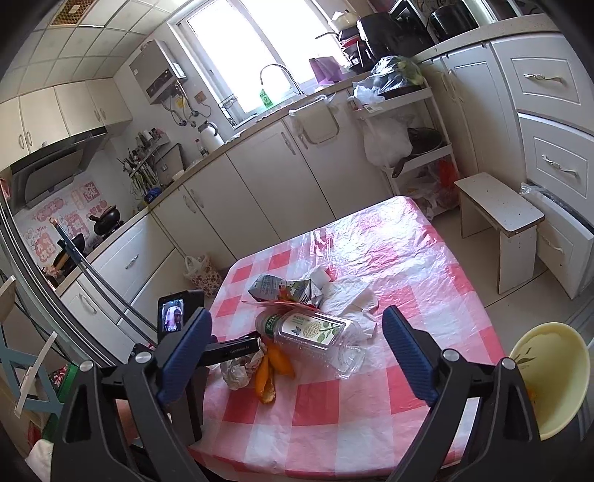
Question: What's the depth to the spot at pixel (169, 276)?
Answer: approximately 1400 millimetres

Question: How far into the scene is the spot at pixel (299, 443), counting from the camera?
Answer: approximately 179 millimetres

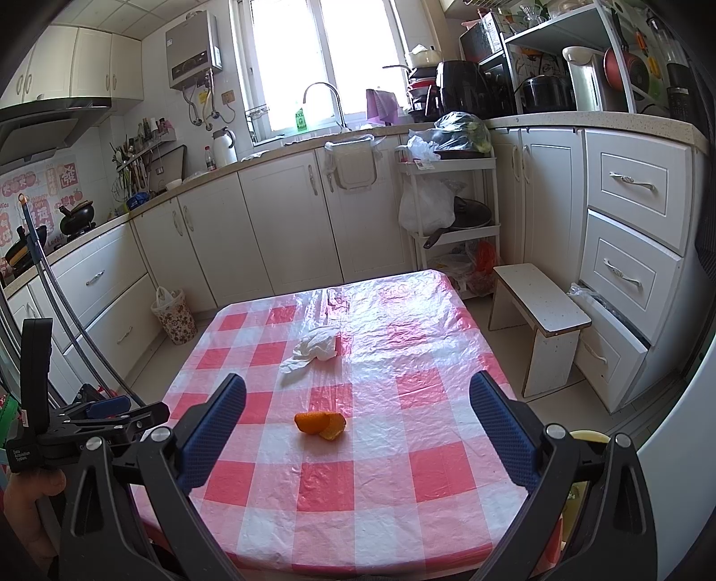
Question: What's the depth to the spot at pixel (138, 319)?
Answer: approximately 1126 millimetres

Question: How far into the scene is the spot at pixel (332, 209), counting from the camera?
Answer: approximately 1171 millimetres

